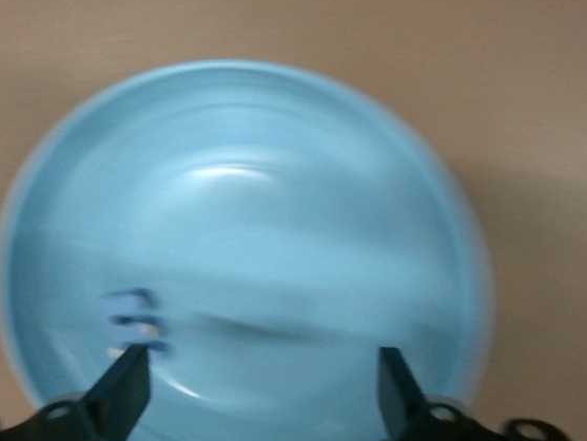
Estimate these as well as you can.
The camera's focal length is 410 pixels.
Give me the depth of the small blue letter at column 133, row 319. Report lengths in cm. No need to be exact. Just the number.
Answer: 19
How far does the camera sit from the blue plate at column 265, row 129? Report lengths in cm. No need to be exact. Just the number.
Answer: 17
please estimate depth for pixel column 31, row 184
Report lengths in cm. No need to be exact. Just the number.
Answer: 16
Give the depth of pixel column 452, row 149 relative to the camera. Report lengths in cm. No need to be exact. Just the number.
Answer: 18
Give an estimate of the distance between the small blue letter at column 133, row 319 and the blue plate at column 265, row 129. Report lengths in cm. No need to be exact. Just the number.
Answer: 11
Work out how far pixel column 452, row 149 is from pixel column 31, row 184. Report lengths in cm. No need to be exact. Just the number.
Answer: 18
